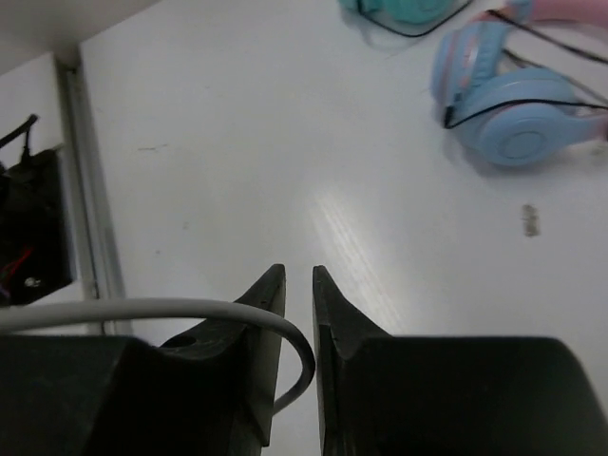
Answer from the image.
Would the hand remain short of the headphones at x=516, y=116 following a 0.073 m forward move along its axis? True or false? True
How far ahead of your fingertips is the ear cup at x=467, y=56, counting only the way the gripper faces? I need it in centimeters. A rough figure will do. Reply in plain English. To be level with the ear cup at x=467, y=56, the gripper must still advance 23 cm.
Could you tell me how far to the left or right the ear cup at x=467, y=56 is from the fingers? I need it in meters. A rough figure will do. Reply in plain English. Compared with the fingertips, the ear cup at x=467, y=56 sits off to the side by 0.14 m to the right.
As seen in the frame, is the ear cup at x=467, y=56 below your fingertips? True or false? False.
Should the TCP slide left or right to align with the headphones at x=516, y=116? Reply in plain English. To bring the tool in line with the headphones at x=516, y=116, nudge it right.
